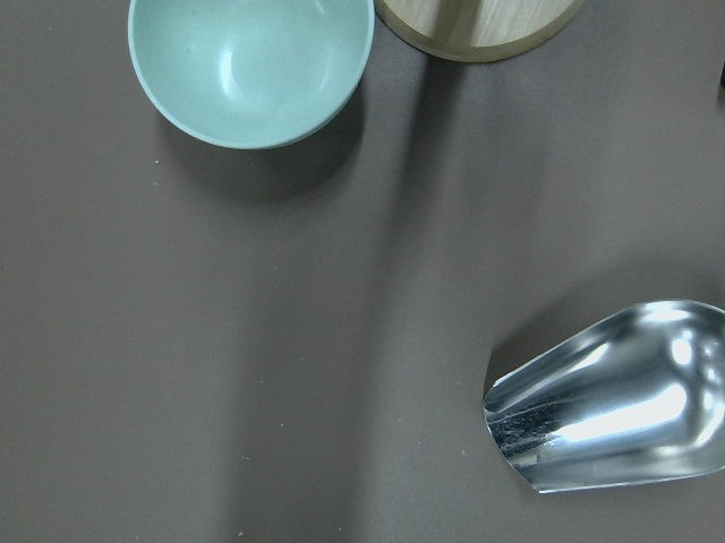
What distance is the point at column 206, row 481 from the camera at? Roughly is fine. 34 centimeters
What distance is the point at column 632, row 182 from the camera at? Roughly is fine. 32 centimeters
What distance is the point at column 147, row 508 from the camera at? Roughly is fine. 34 centimeters
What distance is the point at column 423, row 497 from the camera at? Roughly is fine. 33 centimeters
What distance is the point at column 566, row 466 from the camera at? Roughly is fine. 31 centimeters
